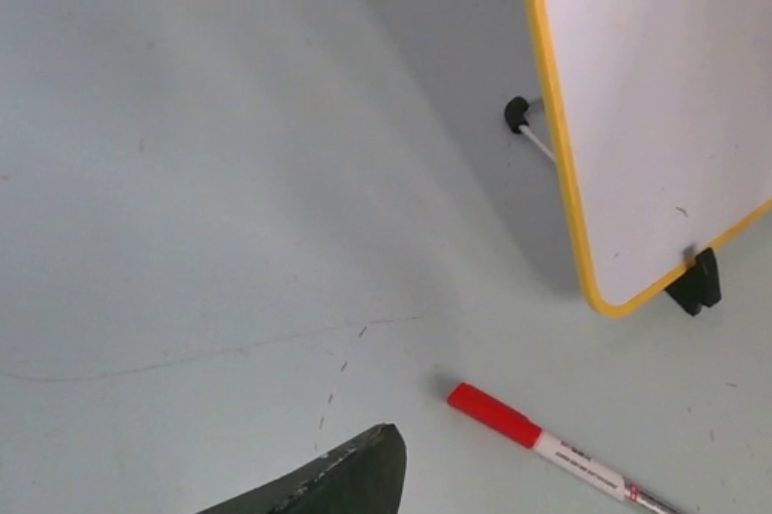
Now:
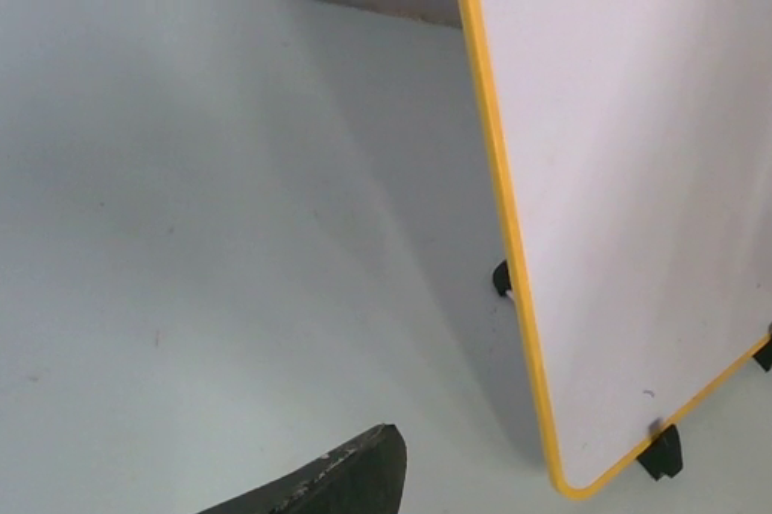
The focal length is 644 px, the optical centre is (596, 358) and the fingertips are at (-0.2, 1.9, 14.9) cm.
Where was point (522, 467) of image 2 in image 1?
[549, 294]
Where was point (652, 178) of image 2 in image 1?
out of view
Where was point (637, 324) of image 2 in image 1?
[668, 123]
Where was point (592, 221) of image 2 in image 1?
out of view
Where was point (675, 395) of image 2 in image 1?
[711, 220]
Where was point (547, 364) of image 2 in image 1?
[578, 170]
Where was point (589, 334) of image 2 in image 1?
[618, 121]
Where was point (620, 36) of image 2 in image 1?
out of view
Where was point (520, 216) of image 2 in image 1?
out of view
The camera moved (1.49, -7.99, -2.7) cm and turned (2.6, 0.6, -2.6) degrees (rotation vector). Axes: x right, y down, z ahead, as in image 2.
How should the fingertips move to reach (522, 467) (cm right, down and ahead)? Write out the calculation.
Match in image 1: (549, 294)
Lens distortion: small
With the camera's turn undone = (549, 294) rotated by (-2.6, -0.6, 2.6) degrees = (545, 321)
Disparity in y = 321 - 467 = -146 px
Pixels from centre = 321 - 358 = -37 px
Depth = (focal length × move down - pixels from centre × move ahead) / disparity = (644 × (-7.99) - (-37) × (-2.7)) / (-146) = (-5145.56 - 99.9) / (-146) = -5245.46 / (-146) = 35.9 cm
Right of the camera = (x - centre x) × depth / focal length = (522 - 596) × 35.9 / 644 = -4.1 cm
Down from the camera = (y - centre y) × depth / focal length = (467 - 358) × 35.9 / 644 = 6.1 cm
From the fingertips = (right, down, depth) - fingertips = (-4.1, 6.1, 35.9) - (-0.2, 1.9, 14.9) = (-3.9, 4.2, 21.0) cm
If I closed now, would that point be between the fingertips? no
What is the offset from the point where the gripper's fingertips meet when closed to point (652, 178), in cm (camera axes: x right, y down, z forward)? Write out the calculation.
Match in image 1: out of view, so can't triangulate
Estimated depth ≈ 32.8 cm
Right of the camera = (x - centre x) × depth / focal length = (652 - 596) × 32.8 / 644 = 2.9 cm
Down from the camera = (y - centre y) × depth / focal length = (178 - 358) × 32.8 / 644 = -9.2 cm
From the fingertips = (right, down, depth) - fingertips = (2.9, -9.2, 32.8) - (-0.2, 1.9, 14.9) = (3.1, -11.1, 17.9) cm
If I closed now, would that point be between the fingertips? no
